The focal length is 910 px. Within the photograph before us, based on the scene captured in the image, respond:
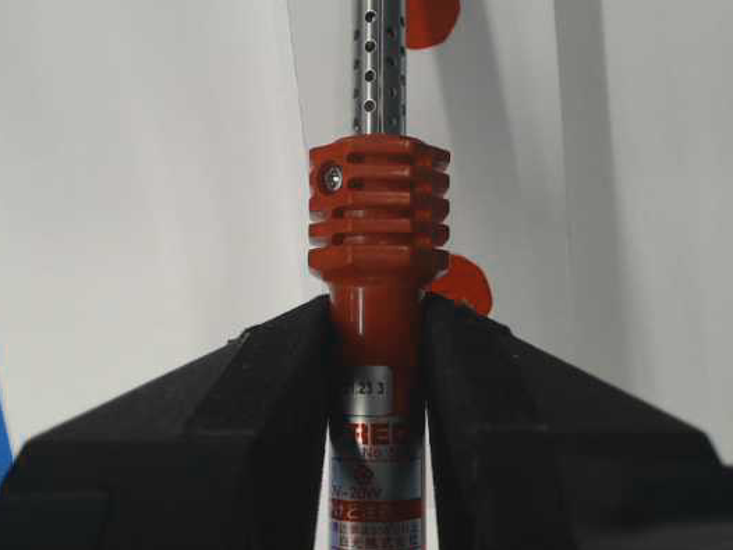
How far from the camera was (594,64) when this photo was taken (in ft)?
0.695

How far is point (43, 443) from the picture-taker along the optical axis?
83 mm

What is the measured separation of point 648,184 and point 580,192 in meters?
0.017

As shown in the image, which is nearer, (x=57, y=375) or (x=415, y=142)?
(x=415, y=142)

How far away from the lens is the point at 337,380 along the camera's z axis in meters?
0.150

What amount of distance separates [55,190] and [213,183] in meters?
0.039

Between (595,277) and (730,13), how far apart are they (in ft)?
0.225

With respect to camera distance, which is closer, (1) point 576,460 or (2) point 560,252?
(1) point 576,460

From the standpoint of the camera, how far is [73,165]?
0.727 feet

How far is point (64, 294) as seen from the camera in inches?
8.94

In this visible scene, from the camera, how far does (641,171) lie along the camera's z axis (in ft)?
0.708

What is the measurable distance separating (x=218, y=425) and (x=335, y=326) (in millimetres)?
62

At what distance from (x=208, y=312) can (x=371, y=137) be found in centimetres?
9.2

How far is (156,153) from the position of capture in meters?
0.220

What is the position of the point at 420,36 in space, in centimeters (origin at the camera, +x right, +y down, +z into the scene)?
(1.1, -5.0, 19.1)

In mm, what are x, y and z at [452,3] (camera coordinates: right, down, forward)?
(18, -57, 191)

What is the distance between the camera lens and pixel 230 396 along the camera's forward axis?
0.099 m

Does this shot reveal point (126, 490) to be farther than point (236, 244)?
No

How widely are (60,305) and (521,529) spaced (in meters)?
0.179

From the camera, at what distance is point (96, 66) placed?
21.7cm

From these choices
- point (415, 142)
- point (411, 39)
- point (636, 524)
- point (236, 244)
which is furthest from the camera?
point (236, 244)

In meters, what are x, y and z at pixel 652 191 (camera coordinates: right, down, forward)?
(0.069, -0.020, 0.216)

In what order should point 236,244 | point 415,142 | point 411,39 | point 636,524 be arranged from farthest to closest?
point 236,244 → point 411,39 → point 415,142 → point 636,524
